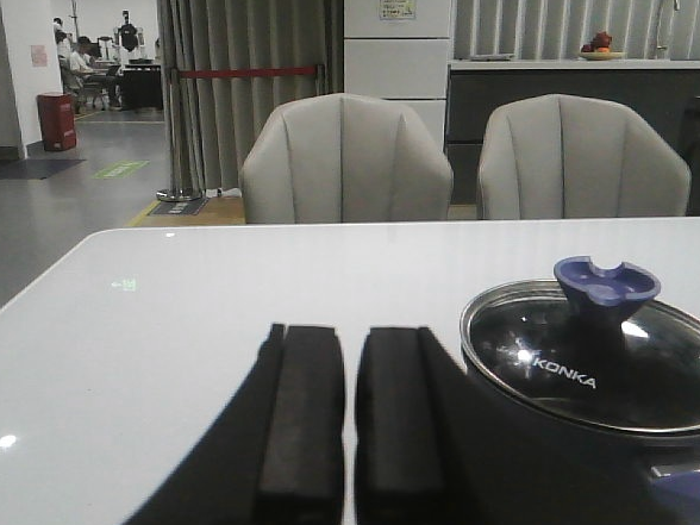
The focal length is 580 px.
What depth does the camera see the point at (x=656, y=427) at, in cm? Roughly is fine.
Roughly 30 centimetres
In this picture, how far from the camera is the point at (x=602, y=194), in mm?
Roughly 1386 millimetres
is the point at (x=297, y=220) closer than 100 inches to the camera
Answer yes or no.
Yes
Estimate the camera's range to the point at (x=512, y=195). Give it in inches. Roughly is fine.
Roughly 53 inches
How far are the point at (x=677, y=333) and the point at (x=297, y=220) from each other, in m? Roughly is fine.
Roughly 1.06 metres
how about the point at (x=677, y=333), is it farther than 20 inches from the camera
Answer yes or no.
No
